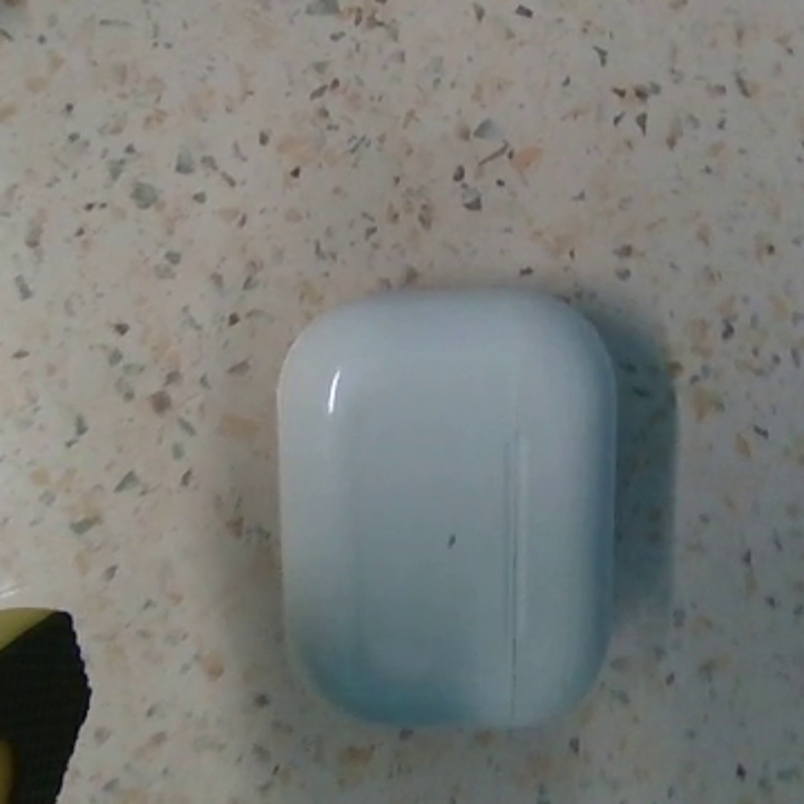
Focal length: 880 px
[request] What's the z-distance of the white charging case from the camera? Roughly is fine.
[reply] 11 centimetres
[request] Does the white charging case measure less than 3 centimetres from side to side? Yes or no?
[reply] No
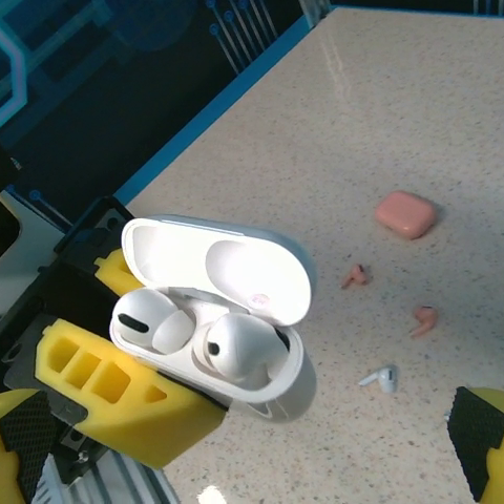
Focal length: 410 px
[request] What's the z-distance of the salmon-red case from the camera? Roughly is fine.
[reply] 43 centimetres
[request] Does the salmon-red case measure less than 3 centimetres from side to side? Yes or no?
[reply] No
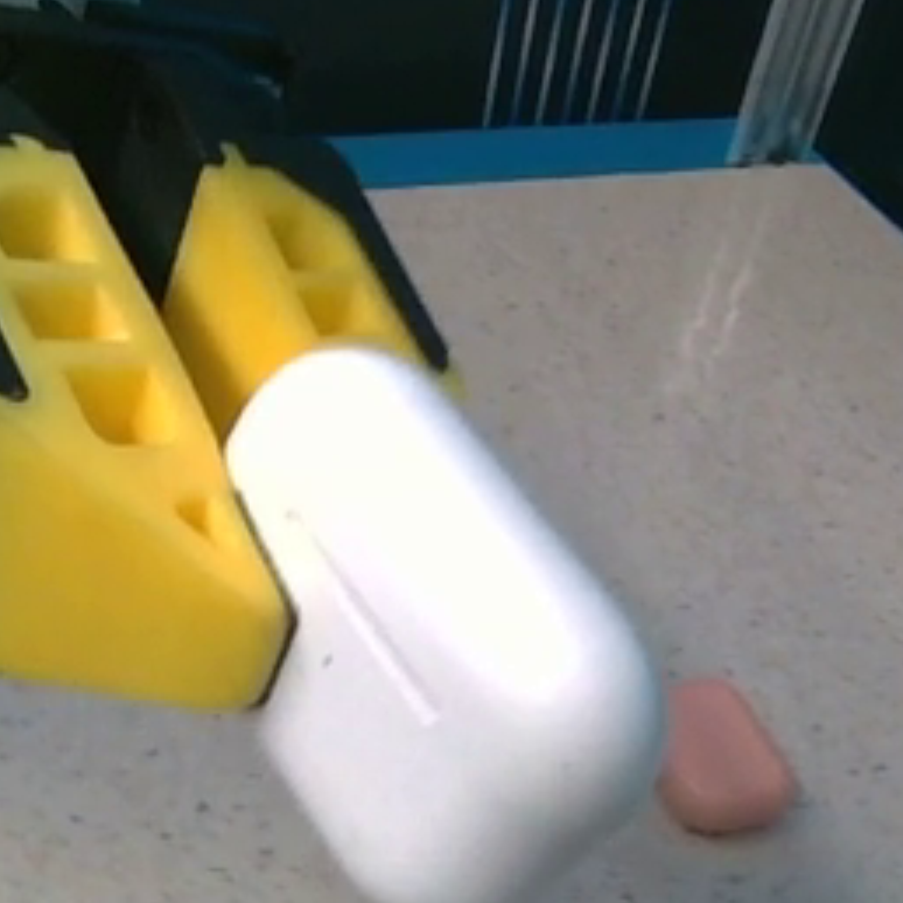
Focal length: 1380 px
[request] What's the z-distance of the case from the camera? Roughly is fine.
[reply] 13 centimetres
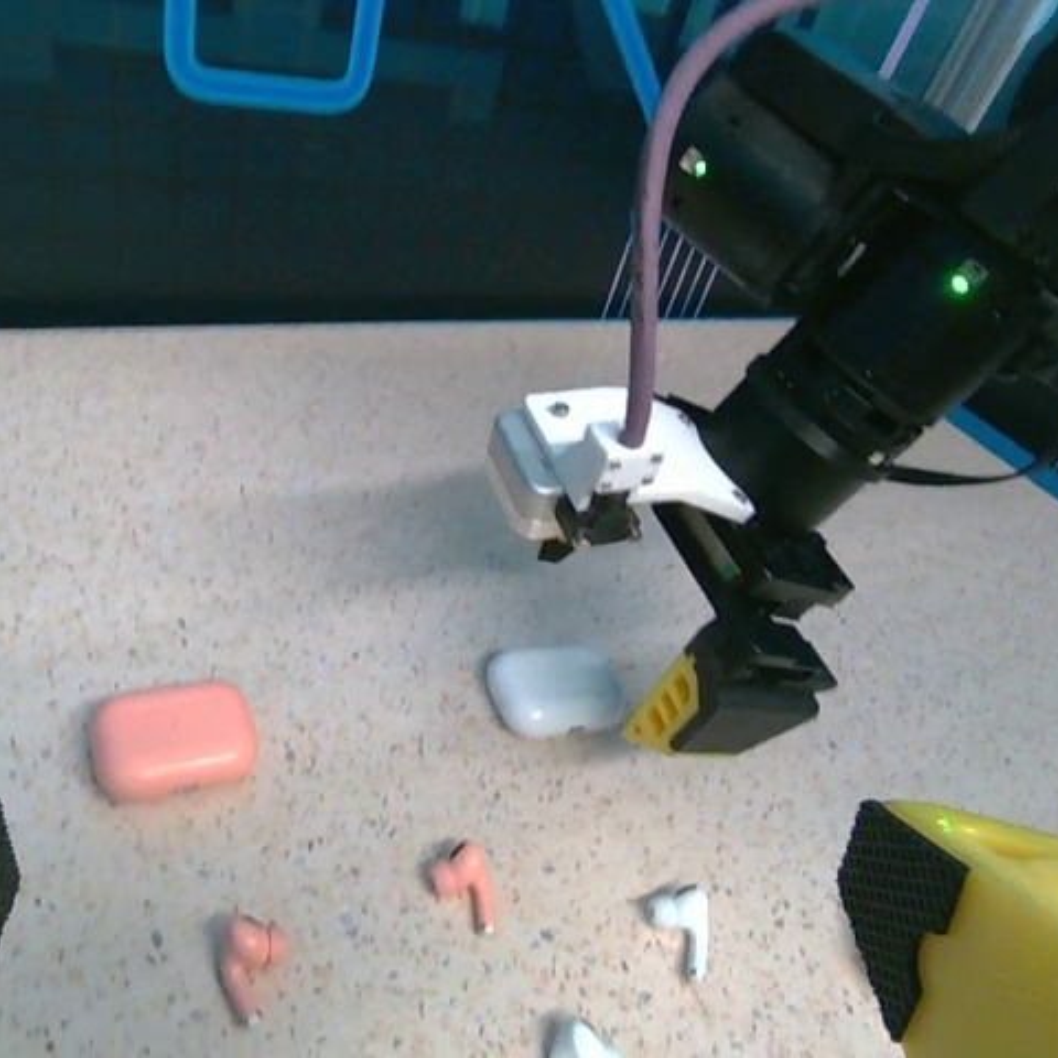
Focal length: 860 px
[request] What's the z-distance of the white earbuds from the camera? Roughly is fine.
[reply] 32 centimetres
